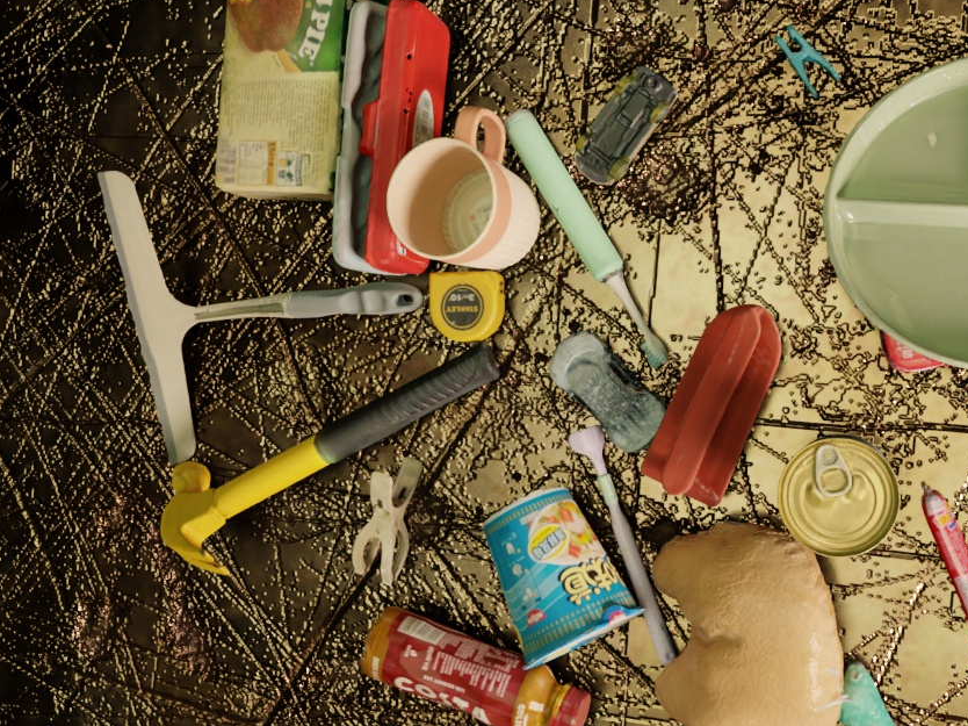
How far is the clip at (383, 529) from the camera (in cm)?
84.5
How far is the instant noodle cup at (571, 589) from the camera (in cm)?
78.3
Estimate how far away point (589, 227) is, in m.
0.791
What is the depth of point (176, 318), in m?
0.845
